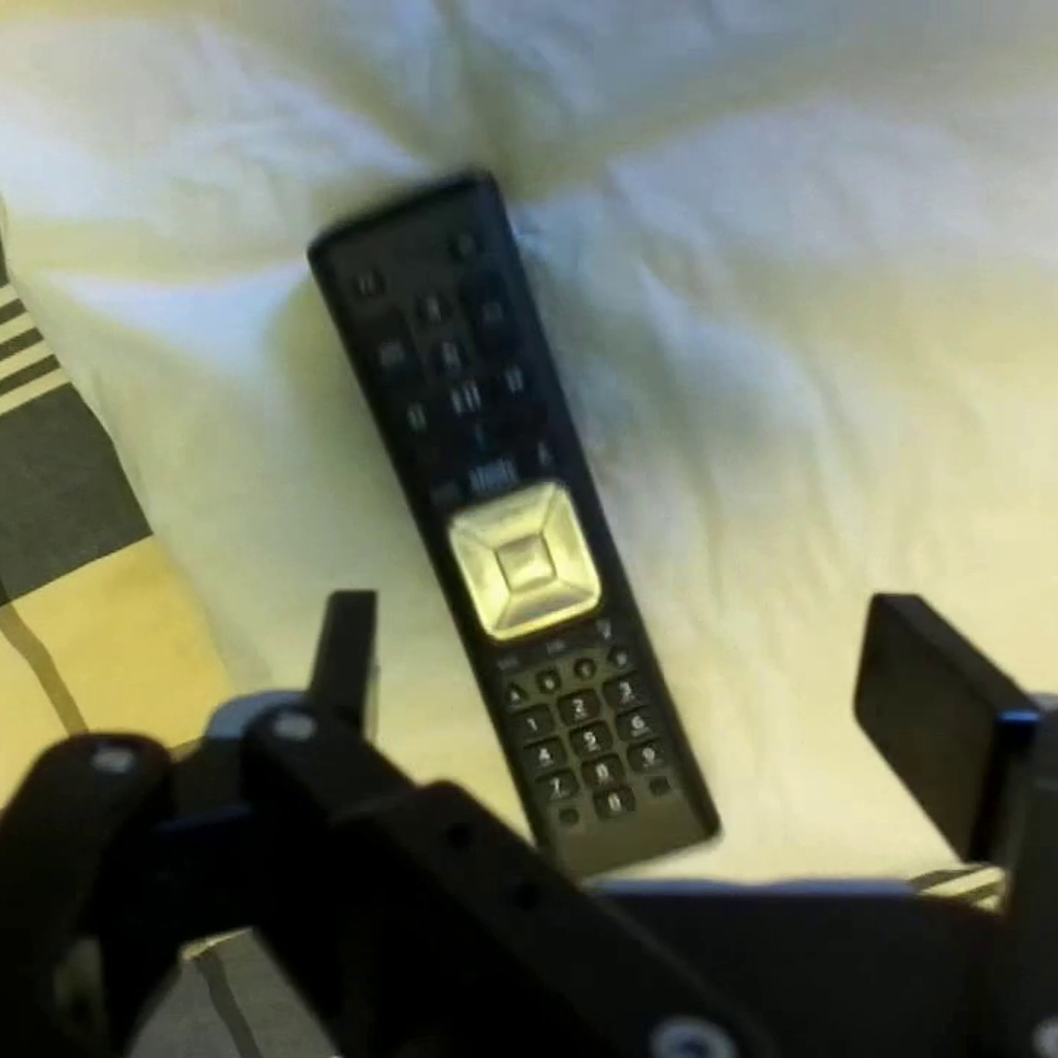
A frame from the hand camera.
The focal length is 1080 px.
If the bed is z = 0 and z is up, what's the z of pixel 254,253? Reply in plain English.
Its height is 0 mm.
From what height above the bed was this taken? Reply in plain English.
The camera is at 285 mm.
